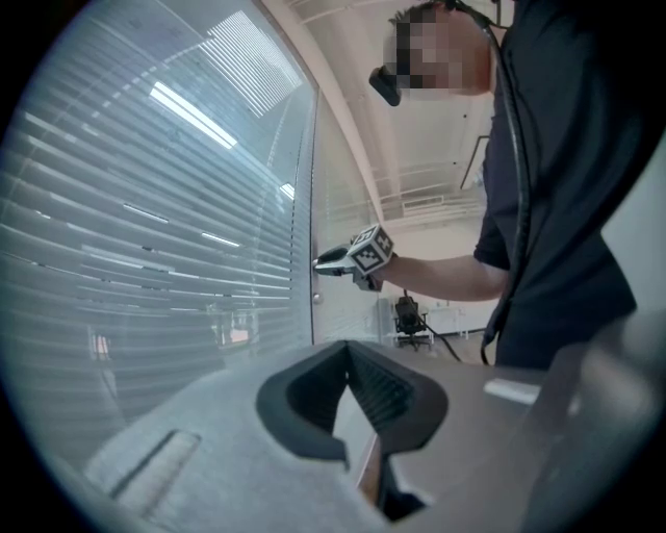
the surface at 460,223 depth value (m): 3.27
far object the surface at 443,168 vs the surface at 233,326: surface at 443,168
which nearer the surface at 236,304 vs the surface at 386,184: surface at 236,304
lens-to-surface at 255,341 distance (m): 0.25
the surface at 416,249 z distance from camera (m): 3.50
measured distance the surface at 255,341 to the surface at 233,326 (m): 0.06
